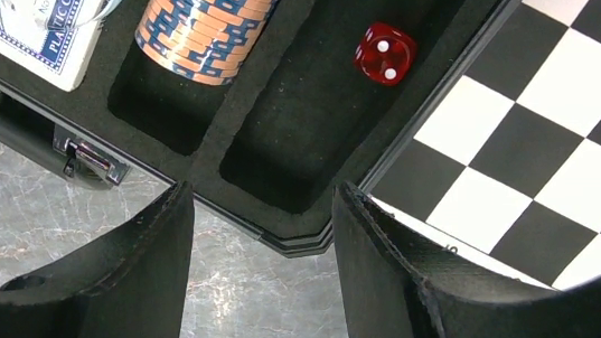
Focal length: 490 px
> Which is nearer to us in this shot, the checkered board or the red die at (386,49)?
The closer one is the red die.
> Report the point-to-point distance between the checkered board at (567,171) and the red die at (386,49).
12.1 cm or so.
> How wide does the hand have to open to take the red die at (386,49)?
I'd say 1.9 cm.
